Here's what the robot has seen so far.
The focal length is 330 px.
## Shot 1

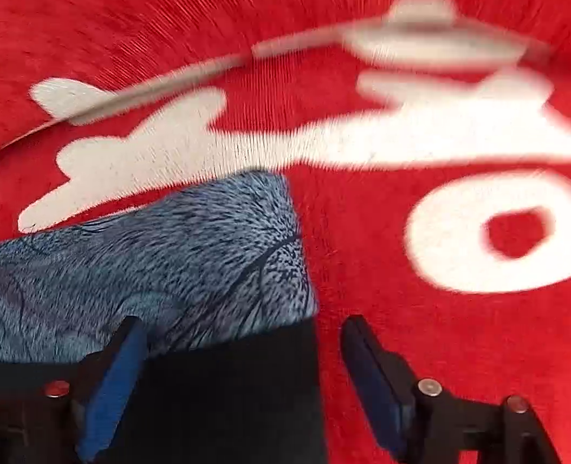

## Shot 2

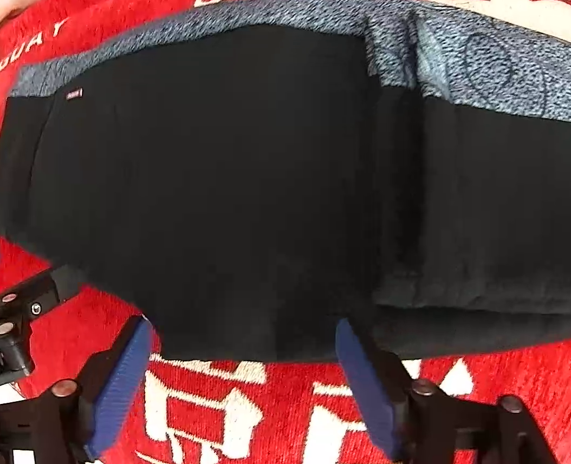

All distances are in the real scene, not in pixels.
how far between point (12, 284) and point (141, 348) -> 255 mm
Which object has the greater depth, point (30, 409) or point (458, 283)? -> point (458, 283)
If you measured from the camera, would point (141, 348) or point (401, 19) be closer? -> point (141, 348)
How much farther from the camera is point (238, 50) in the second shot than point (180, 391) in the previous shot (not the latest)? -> 42 mm
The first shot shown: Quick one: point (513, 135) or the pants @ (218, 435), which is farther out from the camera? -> point (513, 135)
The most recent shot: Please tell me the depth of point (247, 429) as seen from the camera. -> 164 mm
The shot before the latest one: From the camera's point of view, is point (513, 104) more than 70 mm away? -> yes
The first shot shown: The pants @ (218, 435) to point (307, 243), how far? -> 95 mm
